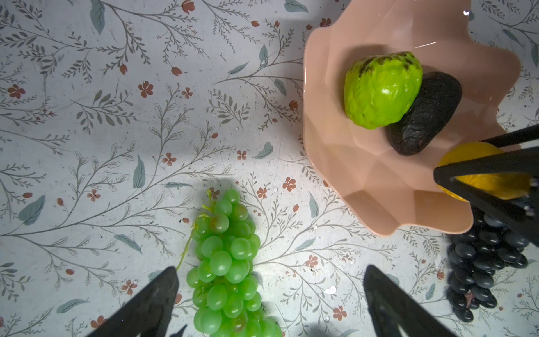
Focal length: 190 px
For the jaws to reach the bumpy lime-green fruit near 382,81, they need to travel eleven centimetres right, eight centimetres up and thirteen centimetres forward.
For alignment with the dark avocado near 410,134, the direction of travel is right.
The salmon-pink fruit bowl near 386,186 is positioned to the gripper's right.
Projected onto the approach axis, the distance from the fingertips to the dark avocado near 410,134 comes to fourteen centimetres.
